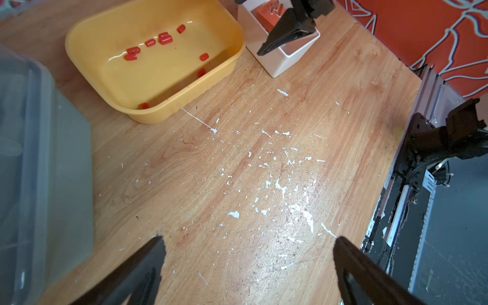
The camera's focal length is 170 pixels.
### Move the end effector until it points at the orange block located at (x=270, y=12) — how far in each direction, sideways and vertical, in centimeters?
right: 5.2 cm, up: 16.6 cm

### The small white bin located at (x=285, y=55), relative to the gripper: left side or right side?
right

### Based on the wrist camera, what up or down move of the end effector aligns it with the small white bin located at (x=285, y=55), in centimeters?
up: 8.9 cm

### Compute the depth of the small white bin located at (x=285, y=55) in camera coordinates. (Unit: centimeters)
32.3 cm

